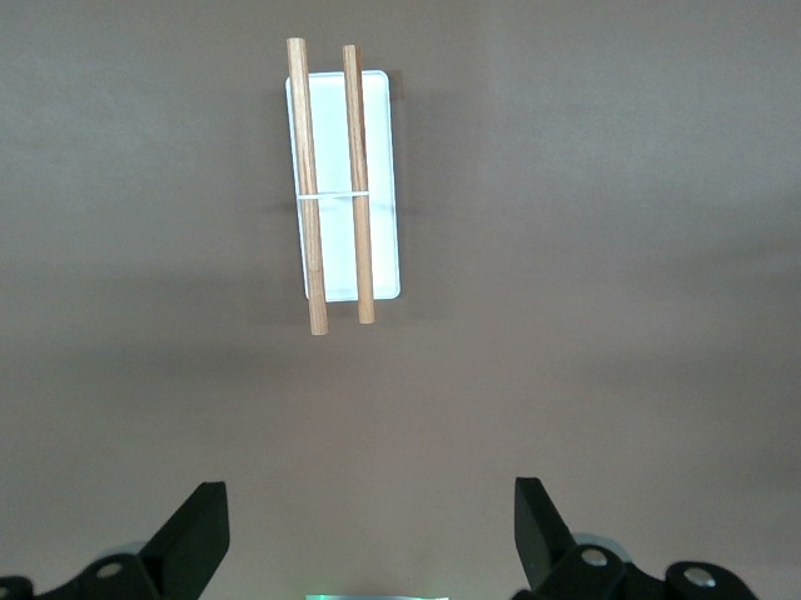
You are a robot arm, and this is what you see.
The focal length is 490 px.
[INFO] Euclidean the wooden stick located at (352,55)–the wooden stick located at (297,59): 5 centimetres
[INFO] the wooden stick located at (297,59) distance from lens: 37 centimetres
